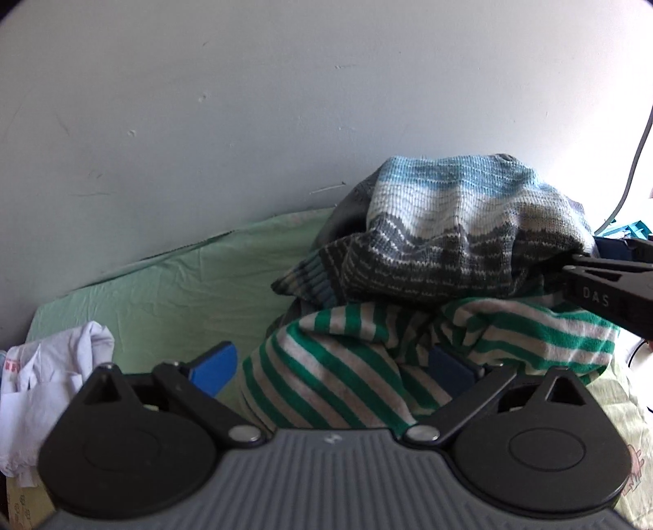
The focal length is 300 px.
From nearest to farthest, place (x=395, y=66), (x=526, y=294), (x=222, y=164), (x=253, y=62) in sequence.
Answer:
(x=526, y=294), (x=253, y=62), (x=395, y=66), (x=222, y=164)

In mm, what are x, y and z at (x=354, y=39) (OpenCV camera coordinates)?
(17, -229, 235)

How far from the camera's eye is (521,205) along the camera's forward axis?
0.179m

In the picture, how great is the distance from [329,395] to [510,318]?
11.8cm

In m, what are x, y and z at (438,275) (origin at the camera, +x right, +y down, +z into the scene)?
(0.060, 0.003, 0.173)

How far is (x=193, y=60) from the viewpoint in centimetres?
21.3

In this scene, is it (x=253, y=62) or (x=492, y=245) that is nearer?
(x=492, y=245)

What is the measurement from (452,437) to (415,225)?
14.6cm

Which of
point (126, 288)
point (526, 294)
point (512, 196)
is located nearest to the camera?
point (526, 294)

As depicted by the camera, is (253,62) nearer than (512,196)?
No

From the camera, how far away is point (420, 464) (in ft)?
0.164

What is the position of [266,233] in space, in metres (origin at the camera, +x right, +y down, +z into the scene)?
(-0.081, -0.045, 0.347)

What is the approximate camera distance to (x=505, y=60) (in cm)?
26.6

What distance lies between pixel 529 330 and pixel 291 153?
0.933 feet

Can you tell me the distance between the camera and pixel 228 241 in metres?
0.349

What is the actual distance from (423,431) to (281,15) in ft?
1.037

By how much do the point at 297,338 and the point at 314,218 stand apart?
193mm

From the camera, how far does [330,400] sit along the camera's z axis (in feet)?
0.585

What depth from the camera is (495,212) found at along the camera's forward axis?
0.183 metres

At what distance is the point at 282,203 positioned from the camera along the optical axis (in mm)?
358

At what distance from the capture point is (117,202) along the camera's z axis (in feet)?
0.950

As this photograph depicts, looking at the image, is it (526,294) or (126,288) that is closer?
(526,294)

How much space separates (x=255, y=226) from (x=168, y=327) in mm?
157
